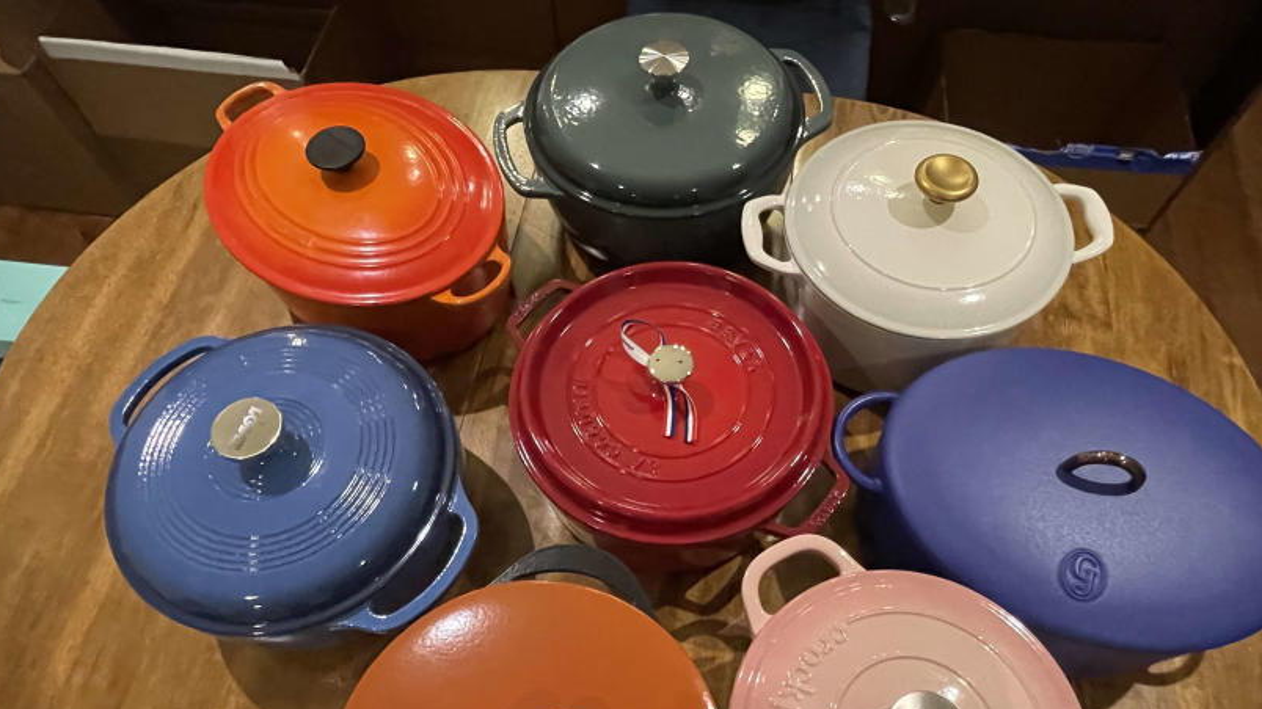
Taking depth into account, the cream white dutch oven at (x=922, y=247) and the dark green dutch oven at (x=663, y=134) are 23.4 cm apart.
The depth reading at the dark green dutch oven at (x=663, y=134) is 83.4 cm.
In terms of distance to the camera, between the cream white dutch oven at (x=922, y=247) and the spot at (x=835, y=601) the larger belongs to the cream white dutch oven at (x=922, y=247).
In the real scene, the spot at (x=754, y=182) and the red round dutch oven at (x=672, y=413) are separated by 22.3 cm, point to point.
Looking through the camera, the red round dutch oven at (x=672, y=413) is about 75.7 cm away.
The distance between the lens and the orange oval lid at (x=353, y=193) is 81.8 cm.
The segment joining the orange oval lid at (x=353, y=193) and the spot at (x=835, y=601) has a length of 50.3 cm.
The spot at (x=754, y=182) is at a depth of 83.9 cm.
